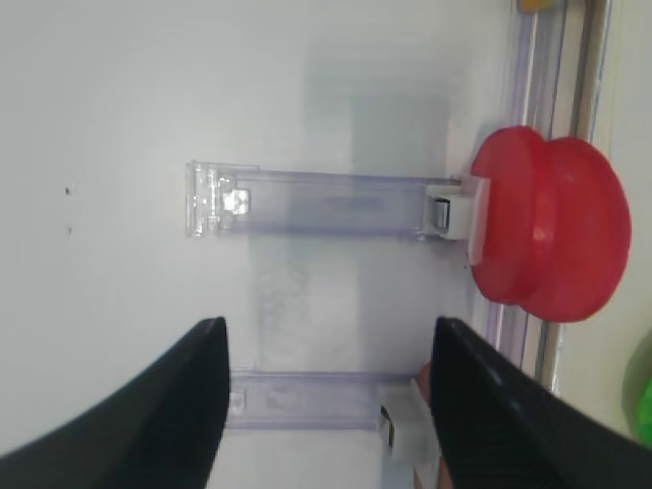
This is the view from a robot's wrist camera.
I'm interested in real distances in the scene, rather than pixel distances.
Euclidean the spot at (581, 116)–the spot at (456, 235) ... 10 centimeters
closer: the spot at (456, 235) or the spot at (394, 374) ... the spot at (456, 235)
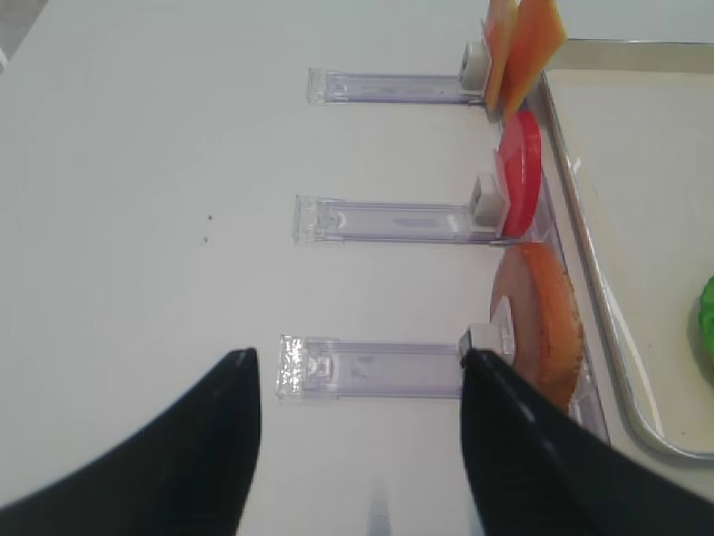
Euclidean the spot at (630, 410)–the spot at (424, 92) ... 30 centimeters
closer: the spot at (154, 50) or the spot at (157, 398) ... the spot at (157, 398)
